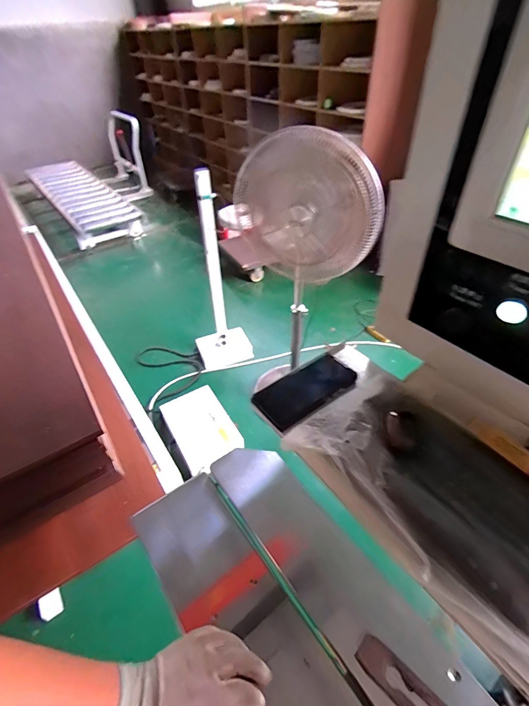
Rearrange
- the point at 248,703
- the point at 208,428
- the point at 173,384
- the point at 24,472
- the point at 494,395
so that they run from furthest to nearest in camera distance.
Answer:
1. the point at 173,384
2. the point at 208,428
3. the point at 24,472
4. the point at 494,395
5. the point at 248,703

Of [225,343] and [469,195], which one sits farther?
[225,343]

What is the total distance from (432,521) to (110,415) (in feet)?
3.65

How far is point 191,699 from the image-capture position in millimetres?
381

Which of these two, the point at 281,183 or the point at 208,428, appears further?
the point at 208,428

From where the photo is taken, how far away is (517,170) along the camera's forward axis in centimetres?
36.7

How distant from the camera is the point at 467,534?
38.0 centimetres

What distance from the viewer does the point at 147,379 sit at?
93.65 inches

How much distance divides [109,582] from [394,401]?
1.42 metres

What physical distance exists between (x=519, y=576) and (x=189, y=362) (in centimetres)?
202.3

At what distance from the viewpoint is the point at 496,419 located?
1.669ft

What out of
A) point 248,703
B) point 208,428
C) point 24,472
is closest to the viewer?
point 248,703

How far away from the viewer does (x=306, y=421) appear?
0.51 meters

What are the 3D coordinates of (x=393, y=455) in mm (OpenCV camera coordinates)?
(157, 125, 437)

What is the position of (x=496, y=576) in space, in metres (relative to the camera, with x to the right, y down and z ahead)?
(0.225, 0.217, 0.348)

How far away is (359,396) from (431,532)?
0.19 meters

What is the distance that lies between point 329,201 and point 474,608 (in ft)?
3.54

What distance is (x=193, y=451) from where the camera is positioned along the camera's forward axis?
67.45 inches

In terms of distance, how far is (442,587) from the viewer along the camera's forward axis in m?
0.34

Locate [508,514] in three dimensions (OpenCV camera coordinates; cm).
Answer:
(26.3, 17.4, 38.6)

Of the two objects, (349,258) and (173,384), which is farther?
(173,384)

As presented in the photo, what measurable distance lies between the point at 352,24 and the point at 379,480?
8.840ft

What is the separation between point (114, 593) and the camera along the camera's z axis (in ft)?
4.43
